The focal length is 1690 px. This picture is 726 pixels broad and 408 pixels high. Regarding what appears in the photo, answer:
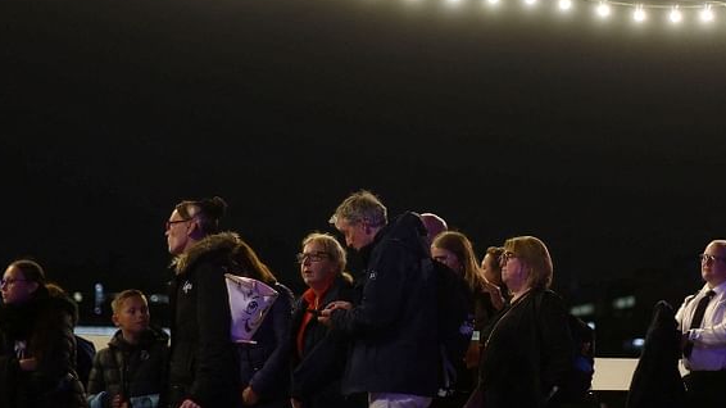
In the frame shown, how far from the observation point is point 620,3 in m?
14.6

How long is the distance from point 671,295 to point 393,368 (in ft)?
36.5

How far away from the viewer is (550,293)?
26.8 ft

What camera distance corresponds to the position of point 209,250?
7.45 m

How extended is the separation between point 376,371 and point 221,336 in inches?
27.2

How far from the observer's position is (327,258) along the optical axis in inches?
326

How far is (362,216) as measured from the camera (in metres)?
7.61

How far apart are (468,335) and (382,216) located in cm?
70

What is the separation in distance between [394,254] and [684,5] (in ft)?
27.3

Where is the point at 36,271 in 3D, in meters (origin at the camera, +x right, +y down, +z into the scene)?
(-1.80, 0.37, 9.56)

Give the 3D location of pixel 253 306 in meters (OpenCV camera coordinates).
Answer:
(-0.50, 0.47, 7.81)

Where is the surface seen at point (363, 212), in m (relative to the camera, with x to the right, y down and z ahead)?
(0.00, 0.04, 7.61)

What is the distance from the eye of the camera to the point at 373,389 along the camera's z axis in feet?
23.7

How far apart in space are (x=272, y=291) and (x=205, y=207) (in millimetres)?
509

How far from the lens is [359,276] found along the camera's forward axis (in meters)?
7.47

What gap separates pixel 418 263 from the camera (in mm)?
7346

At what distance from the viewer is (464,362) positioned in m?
9.30
